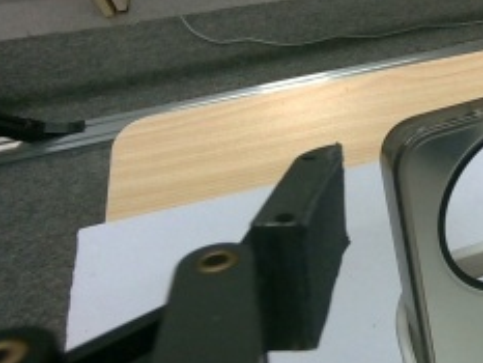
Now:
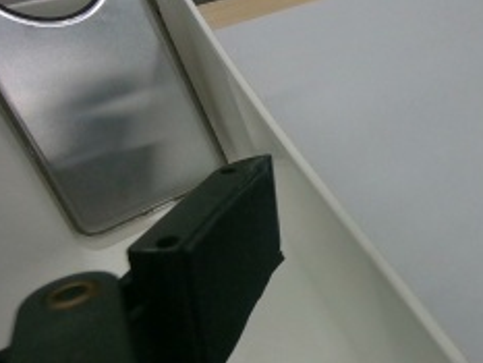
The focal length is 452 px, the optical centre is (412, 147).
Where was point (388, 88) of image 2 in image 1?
out of view
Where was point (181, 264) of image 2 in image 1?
on the gripper
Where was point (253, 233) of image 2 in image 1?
on the gripper
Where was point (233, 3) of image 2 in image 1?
out of view
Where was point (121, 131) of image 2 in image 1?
out of view
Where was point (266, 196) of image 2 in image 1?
on the gripper
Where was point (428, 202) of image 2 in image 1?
out of view
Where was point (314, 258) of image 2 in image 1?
out of view
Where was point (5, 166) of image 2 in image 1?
out of view
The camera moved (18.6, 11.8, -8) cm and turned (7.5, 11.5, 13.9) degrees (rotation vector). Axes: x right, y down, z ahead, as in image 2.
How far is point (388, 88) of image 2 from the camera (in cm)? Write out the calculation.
Same point in image 1: out of view, so can't triangulate
Depth by eye ≈ 33.4 cm
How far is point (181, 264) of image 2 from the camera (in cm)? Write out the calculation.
Same point in image 1: it moves with the camera, so can't triangulate
Depth by eye ≈ 6.4 cm
